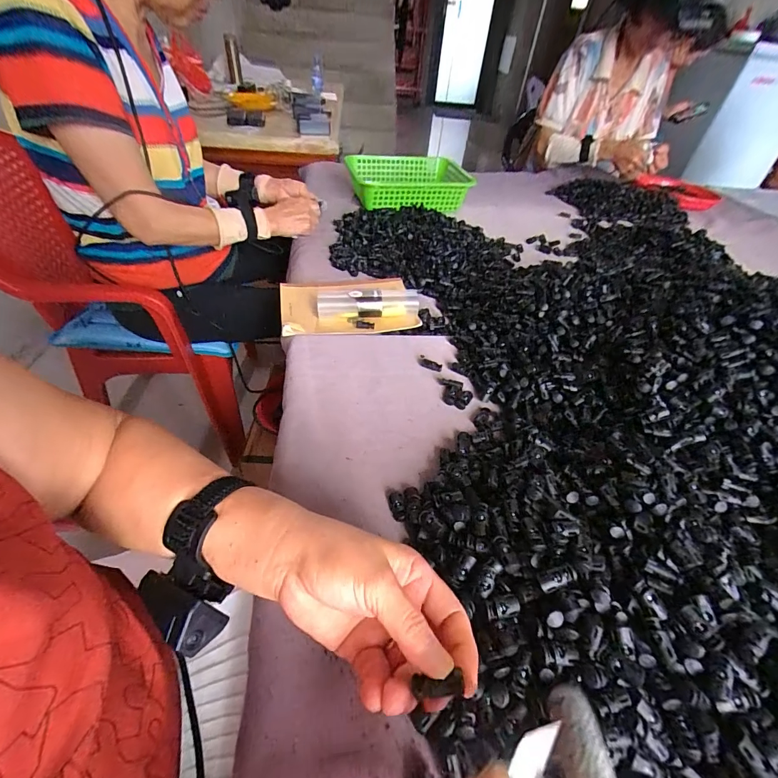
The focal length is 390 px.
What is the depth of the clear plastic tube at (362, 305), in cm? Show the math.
Edge pixels: (316, 305), (419, 302)
Real size: about 16.1 cm
Apparent size = sqrt((419 - 316)^2 + (305 - 302)^2) = 103 px
Depth = focal length * real size / apparent size = 390 * 16.1 / 103 = 61.0 cm
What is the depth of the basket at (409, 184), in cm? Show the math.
Edge pixels: (348, 174), (475, 182)
Real size: about 33.0 cm
Apparent size = sqrt((475 - 348)^2 + (182 - 174)^2) = 127 px
Depth = focal length * real size / apparent size = 390 * 33.0 / 127 = 101.3 cm
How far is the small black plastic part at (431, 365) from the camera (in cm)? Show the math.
Edge pixels: (417, 359), (442, 370)
Real size: about 3.7 cm
Apparent size = sqrt((442 - 417)^2 + (370 - 359)^2) = 27 px
Depth = focal length * real size / apparent size = 390 * 3.7 / 27 = 53.4 cm
